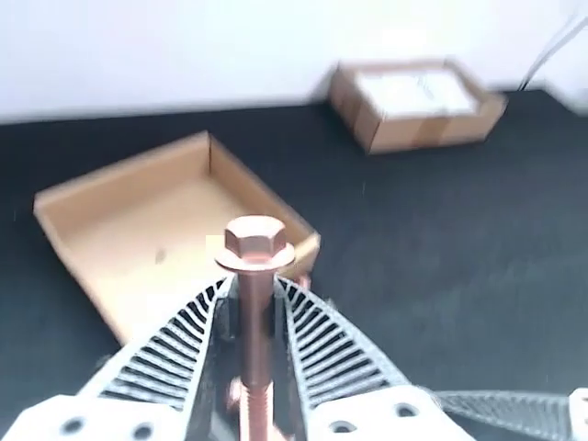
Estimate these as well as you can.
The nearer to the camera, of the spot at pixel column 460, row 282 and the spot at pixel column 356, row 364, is the spot at pixel column 356, row 364.
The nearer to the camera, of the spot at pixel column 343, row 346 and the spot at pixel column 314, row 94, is the spot at pixel column 343, row 346.
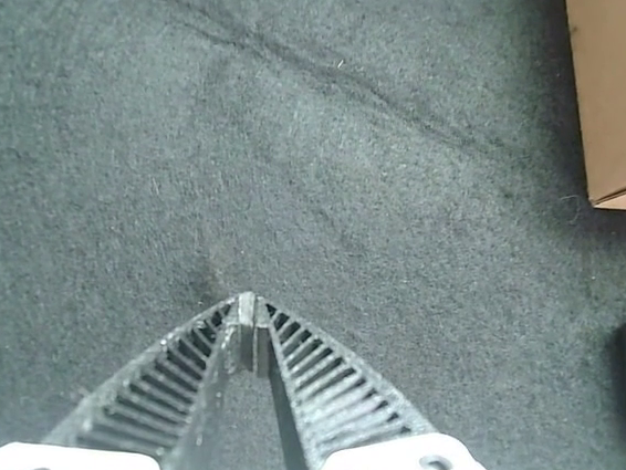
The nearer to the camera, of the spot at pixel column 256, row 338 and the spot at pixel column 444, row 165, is the spot at pixel column 256, row 338.
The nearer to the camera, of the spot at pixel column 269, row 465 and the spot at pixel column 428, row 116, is the spot at pixel column 269, row 465.
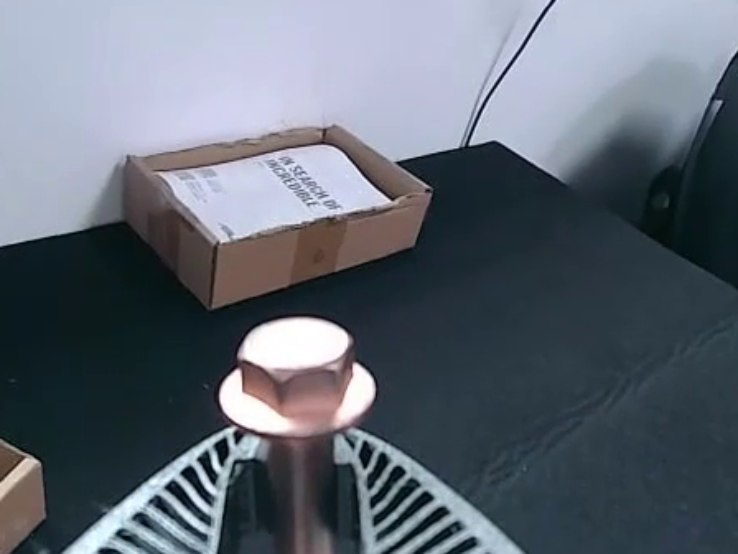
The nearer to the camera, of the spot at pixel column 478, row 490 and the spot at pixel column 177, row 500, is the spot at pixel column 177, row 500.
